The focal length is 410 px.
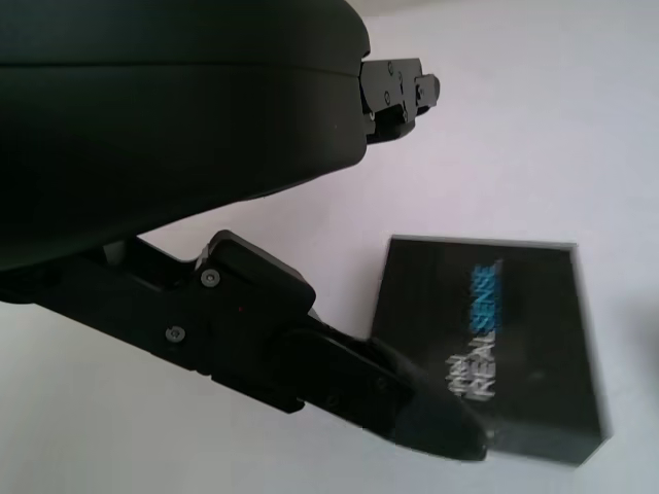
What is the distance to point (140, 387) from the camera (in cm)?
23.6

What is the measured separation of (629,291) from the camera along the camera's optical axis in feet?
0.675

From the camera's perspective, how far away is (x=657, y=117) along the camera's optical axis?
271mm

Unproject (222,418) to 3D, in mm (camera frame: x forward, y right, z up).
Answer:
(215, -57, -94)

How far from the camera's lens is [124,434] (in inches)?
8.70

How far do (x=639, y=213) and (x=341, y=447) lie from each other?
21.1 cm

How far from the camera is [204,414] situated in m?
0.218

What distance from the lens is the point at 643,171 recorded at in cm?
24.7

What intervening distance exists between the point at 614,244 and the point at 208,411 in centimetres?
24.3

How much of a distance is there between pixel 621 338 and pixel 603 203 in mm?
87

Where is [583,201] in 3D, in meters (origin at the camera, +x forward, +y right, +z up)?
(0.246, 0.156, 0.026)

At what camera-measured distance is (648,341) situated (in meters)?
0.191

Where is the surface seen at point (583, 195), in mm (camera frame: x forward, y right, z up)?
(249, 158, 30)

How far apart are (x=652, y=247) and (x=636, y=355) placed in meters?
0.065

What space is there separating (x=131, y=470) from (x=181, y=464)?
2.9cm

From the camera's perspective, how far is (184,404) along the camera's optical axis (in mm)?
224

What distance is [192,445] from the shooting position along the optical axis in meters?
0.210
